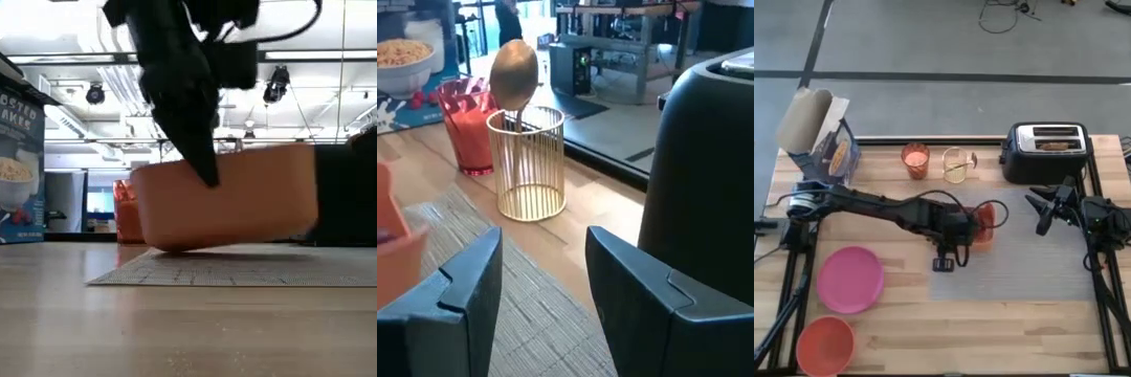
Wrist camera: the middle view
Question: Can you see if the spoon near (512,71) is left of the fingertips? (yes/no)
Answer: Yes.

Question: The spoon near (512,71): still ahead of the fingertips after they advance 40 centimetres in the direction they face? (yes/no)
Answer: No.

